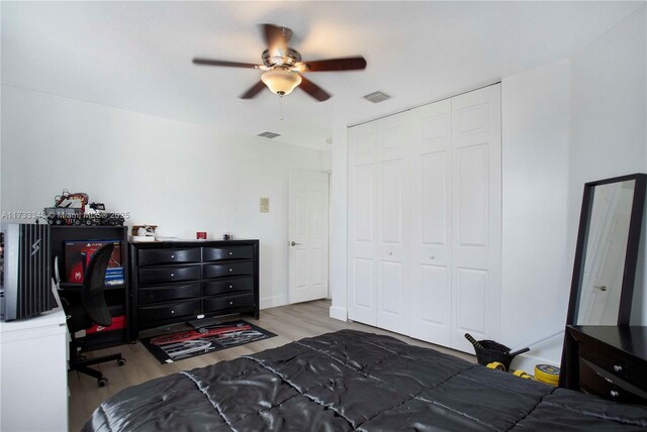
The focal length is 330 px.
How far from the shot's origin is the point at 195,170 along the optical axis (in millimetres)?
4367

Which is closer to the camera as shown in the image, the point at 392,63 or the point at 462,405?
the point at 462,405

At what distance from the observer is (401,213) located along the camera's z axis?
378 centimetres

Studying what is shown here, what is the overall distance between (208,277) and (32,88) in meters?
2.61

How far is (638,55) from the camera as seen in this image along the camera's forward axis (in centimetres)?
207

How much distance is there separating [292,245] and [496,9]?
4.03m

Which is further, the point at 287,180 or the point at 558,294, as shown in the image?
the point at 287,180

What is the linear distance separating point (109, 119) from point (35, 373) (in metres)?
2.97

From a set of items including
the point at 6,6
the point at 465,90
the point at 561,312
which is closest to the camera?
the point at 6,6

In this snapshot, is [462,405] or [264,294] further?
[264,294]

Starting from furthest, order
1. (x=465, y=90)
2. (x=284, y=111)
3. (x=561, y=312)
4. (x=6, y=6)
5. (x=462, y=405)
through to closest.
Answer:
1. (x=284, y=111)
2. (x=465, y=90)
3. (x=561, y=312)
4. (x=6, y=6)
5. (x=462, y=405)

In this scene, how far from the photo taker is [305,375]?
4.36 feet

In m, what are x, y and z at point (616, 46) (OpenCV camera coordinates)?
(1.99, -1.15, 2.22)

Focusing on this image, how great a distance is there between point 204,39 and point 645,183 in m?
3.04

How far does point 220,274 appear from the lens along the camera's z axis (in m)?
4.09

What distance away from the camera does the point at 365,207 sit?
4188 mm

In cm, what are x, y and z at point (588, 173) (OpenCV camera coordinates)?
(200, -32, 246)

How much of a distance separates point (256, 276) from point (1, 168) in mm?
2818

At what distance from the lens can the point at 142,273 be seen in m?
3.53

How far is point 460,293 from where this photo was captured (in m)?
3.27

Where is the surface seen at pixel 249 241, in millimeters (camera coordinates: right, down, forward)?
(-991, 344, 4348)

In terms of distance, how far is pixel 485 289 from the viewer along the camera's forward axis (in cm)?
309

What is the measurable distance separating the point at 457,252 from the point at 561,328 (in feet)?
3.36
